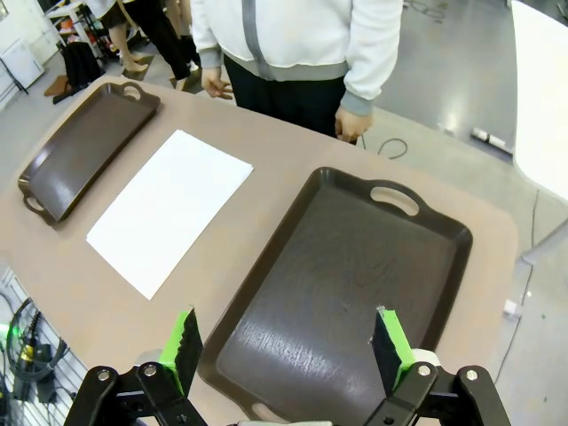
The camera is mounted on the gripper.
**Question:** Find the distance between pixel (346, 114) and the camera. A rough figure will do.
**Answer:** 673 millimetres

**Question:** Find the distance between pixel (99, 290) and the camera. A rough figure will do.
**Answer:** 504 millimetres

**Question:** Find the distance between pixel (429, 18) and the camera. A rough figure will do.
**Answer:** 2401 millimetres

